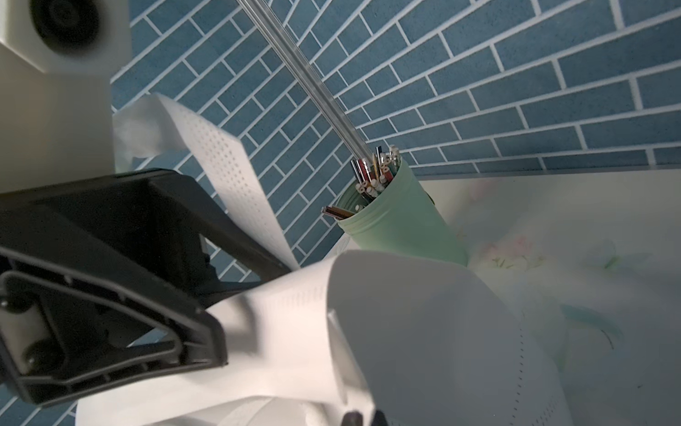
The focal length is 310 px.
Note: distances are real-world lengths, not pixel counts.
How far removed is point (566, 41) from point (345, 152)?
1.763 ft

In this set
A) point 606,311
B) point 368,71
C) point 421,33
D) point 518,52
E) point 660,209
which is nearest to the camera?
point 606,311

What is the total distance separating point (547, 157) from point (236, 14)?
65.0cm

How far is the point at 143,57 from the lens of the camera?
63.4 cm

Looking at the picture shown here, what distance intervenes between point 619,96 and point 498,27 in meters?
0.148

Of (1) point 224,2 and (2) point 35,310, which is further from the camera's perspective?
(1) point 224,2

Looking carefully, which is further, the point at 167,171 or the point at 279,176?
the point at 279,176

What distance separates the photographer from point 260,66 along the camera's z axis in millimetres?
724

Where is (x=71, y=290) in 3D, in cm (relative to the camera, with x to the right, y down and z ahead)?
(-8.1, 2.2, 9.6)

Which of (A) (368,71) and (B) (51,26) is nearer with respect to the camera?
(B) (51,26)

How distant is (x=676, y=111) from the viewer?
295 millimetres

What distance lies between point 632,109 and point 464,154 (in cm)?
25.4

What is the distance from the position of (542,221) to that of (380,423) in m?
0.373

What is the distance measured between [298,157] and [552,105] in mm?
529

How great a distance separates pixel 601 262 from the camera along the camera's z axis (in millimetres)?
283

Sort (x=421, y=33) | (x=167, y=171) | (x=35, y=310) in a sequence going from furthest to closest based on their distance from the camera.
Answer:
(x=421, y=33), (x=167, y=171), (x=35, y=310)

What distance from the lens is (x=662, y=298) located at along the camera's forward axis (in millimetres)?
229

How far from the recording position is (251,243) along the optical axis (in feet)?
0.422

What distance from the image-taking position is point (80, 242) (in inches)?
3.94

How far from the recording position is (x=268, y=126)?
736 millimetres

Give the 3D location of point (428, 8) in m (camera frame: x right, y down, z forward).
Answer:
(0.116, -0.246, 0.425)

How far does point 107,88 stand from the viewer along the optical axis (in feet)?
0.435

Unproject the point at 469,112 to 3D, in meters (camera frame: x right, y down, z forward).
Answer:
(0.202, -0.143, 0.488)
